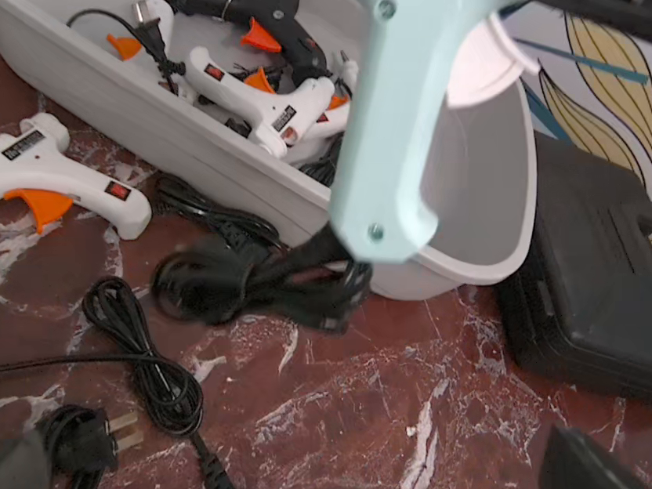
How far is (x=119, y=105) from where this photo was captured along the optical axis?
335mm

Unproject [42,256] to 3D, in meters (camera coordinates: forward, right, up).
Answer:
(0.327, -0.179, -0.006)

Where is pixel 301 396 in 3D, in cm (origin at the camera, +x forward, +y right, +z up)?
(36.4, -1.8, -9.0)

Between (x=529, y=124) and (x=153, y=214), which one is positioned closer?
(x=153, y=214)

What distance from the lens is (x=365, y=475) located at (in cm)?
36.0

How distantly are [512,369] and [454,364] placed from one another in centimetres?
5.9

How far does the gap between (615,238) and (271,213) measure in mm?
336

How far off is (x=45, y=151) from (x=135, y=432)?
0.573 feet

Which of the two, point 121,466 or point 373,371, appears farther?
point 373,371

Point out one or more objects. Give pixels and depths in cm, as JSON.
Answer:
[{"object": "black case", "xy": [606, 281], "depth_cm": 47.0}]

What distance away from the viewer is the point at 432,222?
6.42 inches

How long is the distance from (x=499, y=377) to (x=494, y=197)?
0.141 metres

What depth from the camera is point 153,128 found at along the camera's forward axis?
343 mm

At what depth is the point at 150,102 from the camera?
0.312 meters

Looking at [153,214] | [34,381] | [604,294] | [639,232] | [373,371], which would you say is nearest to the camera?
[34,381]

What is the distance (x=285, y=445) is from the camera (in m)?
0.345

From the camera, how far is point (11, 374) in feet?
0.957

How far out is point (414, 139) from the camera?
0.490 ft
